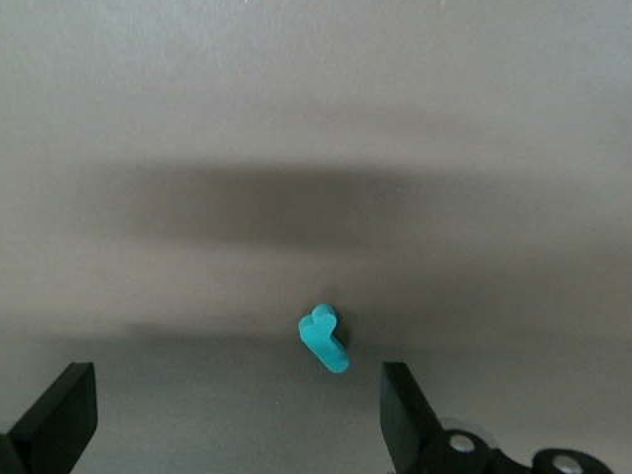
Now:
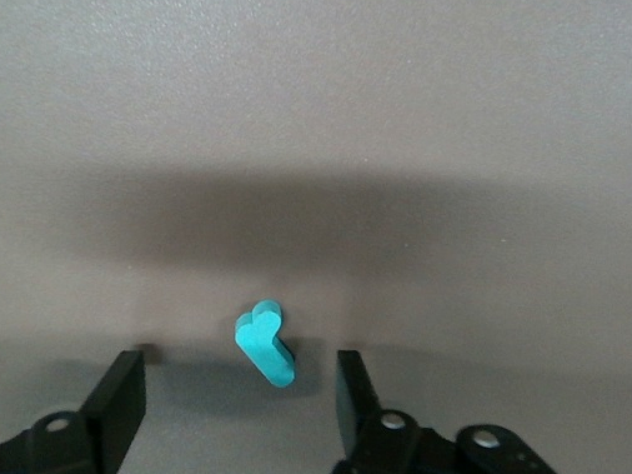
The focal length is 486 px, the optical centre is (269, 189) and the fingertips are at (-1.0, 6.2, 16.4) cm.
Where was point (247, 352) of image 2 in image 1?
[309, 345]
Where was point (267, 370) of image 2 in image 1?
[326, 360]
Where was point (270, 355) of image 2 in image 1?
[328, 349]
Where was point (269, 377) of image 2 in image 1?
[327, 365]
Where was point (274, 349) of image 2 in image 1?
[331, 344]
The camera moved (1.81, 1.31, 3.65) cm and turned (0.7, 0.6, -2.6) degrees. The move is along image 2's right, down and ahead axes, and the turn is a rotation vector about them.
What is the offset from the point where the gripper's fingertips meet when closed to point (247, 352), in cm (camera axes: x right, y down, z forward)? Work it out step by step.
Match in image 1: (309, 345)
Lens distortion: small
Without the rotation = (309, 345) rotated by (-0.7, -0.6, 2.6) degrees = (297, 353)
Shift in x = 297 - 247 = 50 px
Pixels from centre = 297 - 269 = 28 px
Depth = (focal length · move right - pixels from centre · move ahead) / shift = (486 · 1.81 - 28 · 3.65) / 50 = (879.66 - 102.2) / 50 = 777.46 / 50 = 15.5 cm
Right of the camera = (x - centre x) · depth / focal length = (247 - 269) · 15.5 / 486 = -0.7 cm
Down from the camera = (y - centre y) · depth / focal length = (352 - 189) · 15.5 / 486 = 5.2 cm
Offset = (right, down, depth) - fingertips = (-0.7, 5.2, 15.5) - (-1.0, 6.2, 16.4) = (0.3, -1.0, -0.9) cm
Between the fingers? maybe
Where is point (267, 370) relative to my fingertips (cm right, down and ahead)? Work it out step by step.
Match in image 1: (326, 360)
Lens distortion: small
Without the rotation = (326, 360) rotated by (-0.7, -0.6, 2.6) degrees = (313, 369)
Shift in x = 313 - 267 = 46 px
Pixels from centre = 313 - 269 = 44 px
Depth = (focal length · move right - pixels from centre · move ahead) / shift = (486 · 1.81 - 44 · 3.65) / 46 = (879.66 - 160.6) / 46 = 719.06 / 46 = 15.6 cm
Right of the camera = (x - centre x) · depth / focal length = (267 - 269) · 15.6 / 486 = -0.1 cm
Down from the camera = (y - centre y) · depth / focal length = (370 - 189) · 15.6 / 486 = 5.8 cm
Offset = (right, down, depth) - fingertips = (-0.1, 5.8, 15.6) - (-1.0, 6.2, 16.4) = (0.9, -0.4, -0.8) cm
Between the fingers? yes
